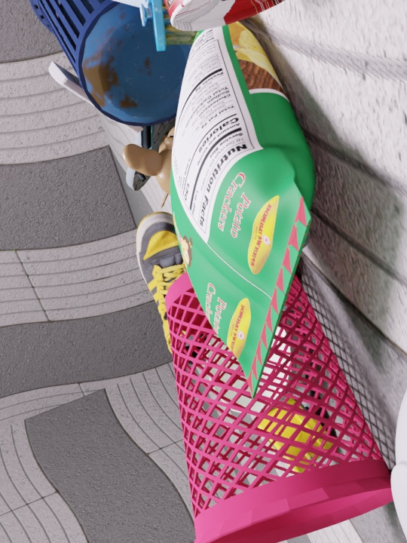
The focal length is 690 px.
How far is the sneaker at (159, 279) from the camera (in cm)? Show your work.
Opposite edges: (142, 219), (172, 353)
Actual span across the line of sight ≈ 20.2 cm
Apparent span = √((172 - 142)² + (353 - 219)²) = 137 px
Distance from the camera = focal length × actual span / apparent span = 690 × 20.2 / 137 = 101.7 cm
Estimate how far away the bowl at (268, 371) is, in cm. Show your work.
Opposite edges: (224, 395), (291, 351)
Actual span across the line of sight ≈ 8.7 cm
Apparent span = √((291 - 224)² + (395 - 351)²) = 80 px
Distance from the camera = focal length × actual span / apparent span = 690 × 8.7 / 80 = 75.0 cm
